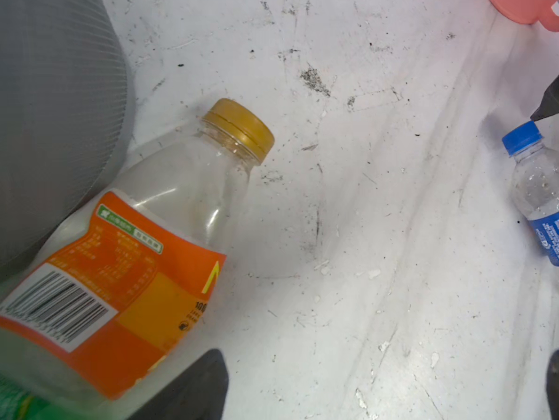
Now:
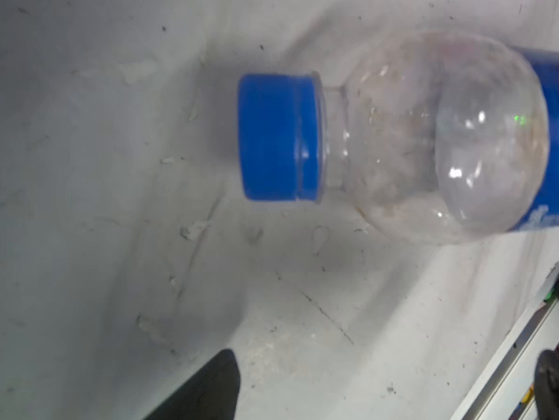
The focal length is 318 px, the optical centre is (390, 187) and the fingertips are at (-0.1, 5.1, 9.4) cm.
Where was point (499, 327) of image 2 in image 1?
out of view
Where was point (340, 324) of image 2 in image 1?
[443, 415]
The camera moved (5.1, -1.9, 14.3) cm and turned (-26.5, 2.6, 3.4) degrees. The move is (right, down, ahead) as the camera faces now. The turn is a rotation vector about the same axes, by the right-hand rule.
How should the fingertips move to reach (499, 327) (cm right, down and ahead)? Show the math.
Same point in image 1: out of view, so can't triangulate
Estimated depth ≈ 16.1 cm
Right of the camera ≈ 5.5 cm
Down from the camera ≈ 6.6 cm
From the fingertips = (right, down, depth) - fingertips = (5.5, 6.6, 16.1) - (-0.1, 5.1, 9.4) = (5.6, 1.5, 6.7) cm
Between the fingers? no
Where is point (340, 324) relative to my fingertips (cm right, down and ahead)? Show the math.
Same point in image 1: (443, 415)
Lens distortion: small, but non-square pixels can throw off triangulation
Estimated depth ≈ 12.7 cm
Right of the camera ≈ -2.0 cm
Down from the camera ≈ 5.1 cm
From the fingertips = (right, down, depth) - fingertips = (-2.0, 5.1, 12.7) - (-0.1, 5.1, 9.4) = (-1.9, 0.0, 3.3) cm
Between the fingers? no
